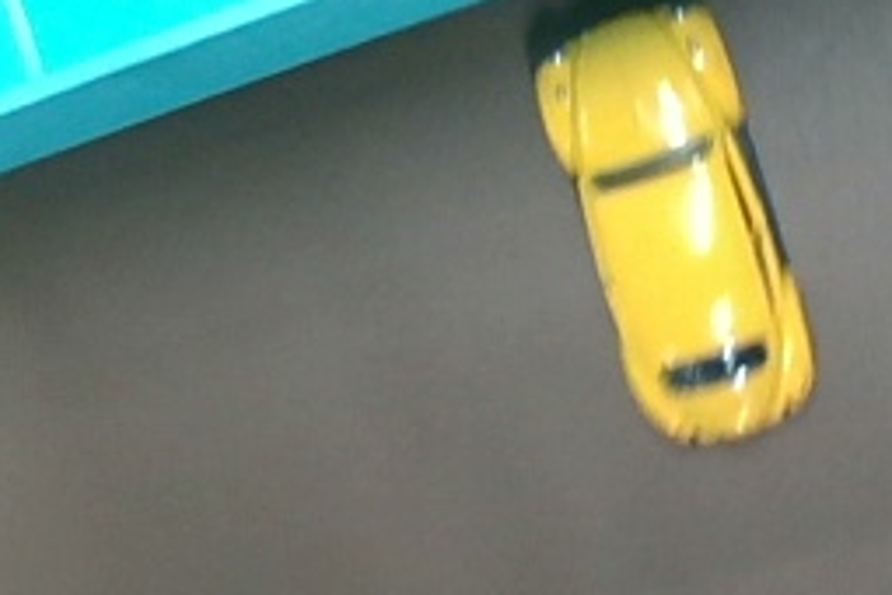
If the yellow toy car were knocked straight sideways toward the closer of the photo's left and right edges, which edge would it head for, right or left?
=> right
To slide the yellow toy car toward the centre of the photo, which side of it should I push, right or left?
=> right
